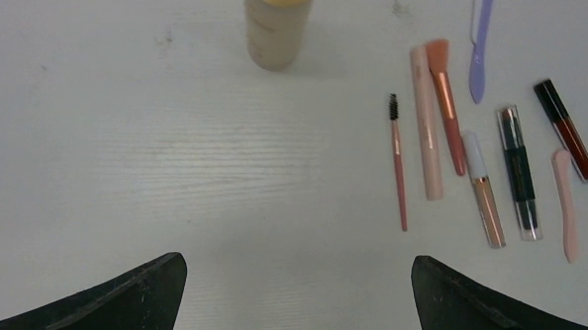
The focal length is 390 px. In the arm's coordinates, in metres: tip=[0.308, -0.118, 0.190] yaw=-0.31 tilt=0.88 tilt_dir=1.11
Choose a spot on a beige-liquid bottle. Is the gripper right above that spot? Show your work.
Beige-liquid bottle: pixel (279, 19)
Going straight down, the gripper lands at: (270, 235)
Offset right in the image: about -0.001 m
Offset up in the image: about 0.129 m
Image right, in the arm's axes = (cos(yaw), sin(yaw)) = (cos(-0.31), sin(-0.31)) = (0.952, -0.305)
Image up, in the arm's axes = (-sin(yaw), cos(yaw)) = (0.305, 0.952)
Move = offset right * image right + offset up * image up = -0.001 * (0.952, -0.305) + 0.129 * (0.305, 0.952) = (0.038, 0.123) m
New position = tip + move = (0.308, -0.118) + (0.038, 0.123) = (0.346, 0.005) m
Distance to move = sqrt(0.038^2 + 0.123^2) = 0.129 m
Lined up (within 0.02 m)? 0.129 >= 0.02, so no
